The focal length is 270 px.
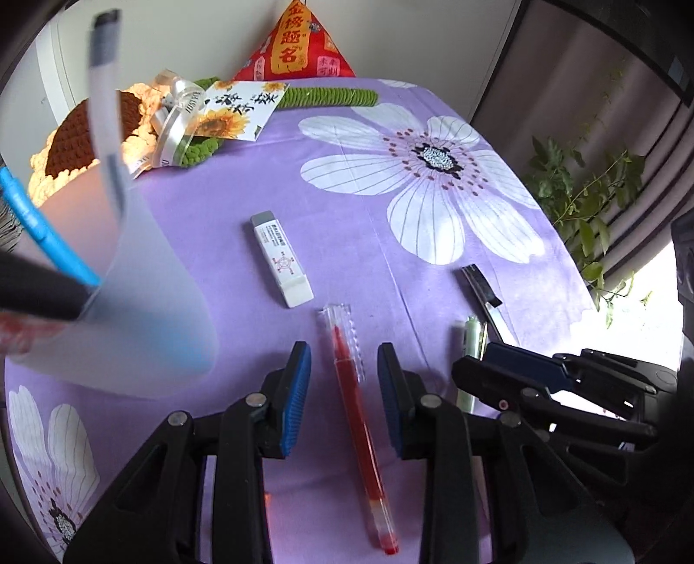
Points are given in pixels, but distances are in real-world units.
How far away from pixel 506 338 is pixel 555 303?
0.251ft

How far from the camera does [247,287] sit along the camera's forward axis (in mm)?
146

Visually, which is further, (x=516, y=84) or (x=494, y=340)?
(x=516, y=84)

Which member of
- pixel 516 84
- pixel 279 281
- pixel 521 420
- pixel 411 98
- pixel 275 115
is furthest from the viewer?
pixel 516 84

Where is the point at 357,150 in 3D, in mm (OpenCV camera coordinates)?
(8, -120, 220)

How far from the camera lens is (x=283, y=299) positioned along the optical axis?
0.480 feet

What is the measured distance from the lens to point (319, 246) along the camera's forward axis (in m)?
0.166

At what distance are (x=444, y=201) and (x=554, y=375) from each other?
15.8 cm

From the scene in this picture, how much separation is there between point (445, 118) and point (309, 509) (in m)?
0.408

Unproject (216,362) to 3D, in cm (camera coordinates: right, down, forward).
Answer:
(-7.0, 4.2, 12.4)

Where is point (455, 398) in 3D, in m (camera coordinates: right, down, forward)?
(0.060, 0.065, 0.132)

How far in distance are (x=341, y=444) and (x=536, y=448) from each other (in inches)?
3.57

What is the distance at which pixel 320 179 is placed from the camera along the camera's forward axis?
0.195 meters

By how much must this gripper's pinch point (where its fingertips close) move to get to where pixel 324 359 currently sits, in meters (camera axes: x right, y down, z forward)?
(-0.012, 0.005, 0.003)

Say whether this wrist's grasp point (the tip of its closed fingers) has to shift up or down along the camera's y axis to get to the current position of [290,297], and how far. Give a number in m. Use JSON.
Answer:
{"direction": "up", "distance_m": 0.027}

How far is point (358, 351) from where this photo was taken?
0.451 feet

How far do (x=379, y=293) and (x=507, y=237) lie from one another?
13.4cm

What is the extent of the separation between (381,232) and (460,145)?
182mm

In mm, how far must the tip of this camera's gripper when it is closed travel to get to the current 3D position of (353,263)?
57

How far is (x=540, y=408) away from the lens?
0.073m

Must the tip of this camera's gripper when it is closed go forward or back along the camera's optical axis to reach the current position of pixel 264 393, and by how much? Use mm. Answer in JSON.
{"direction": "back", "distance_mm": 48}

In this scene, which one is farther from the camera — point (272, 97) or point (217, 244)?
point (272, 97)

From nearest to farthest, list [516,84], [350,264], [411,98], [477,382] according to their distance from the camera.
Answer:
[477,382] → [350,264] → [411,98] → [516,84]

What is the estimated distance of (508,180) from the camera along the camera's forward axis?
0.243 meters

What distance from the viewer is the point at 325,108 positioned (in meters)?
0.254

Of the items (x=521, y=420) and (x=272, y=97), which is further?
(x=272, y=97)

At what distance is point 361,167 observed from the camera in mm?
209
